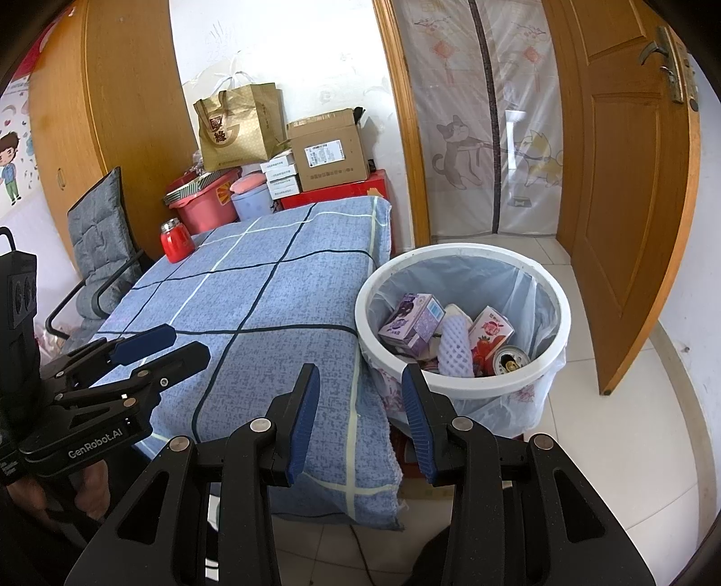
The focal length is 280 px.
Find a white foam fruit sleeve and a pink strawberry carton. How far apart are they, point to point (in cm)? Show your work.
White foam fruit sleeve: at (455, 345), depth ≈ 28.5 cm
Pink strawberry carton: at (489, 331), depth ≈ 33.3 cm
Gap across the image ≈ 6.7 cm
Depth gap = 33.3 - 28.5 = 4.8 cm
Total distance = sqrt(gap across the image^2 + depth gap^2) = sqrt(6.7^2 + 4.8^2) = 8.2 cm
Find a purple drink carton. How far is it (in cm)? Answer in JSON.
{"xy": [412, 322], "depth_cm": 31.8}
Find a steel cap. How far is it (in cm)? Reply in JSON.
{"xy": [171, 225], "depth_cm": 56.5}
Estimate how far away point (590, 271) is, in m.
0.81
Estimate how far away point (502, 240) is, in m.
1.36
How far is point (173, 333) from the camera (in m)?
0.18
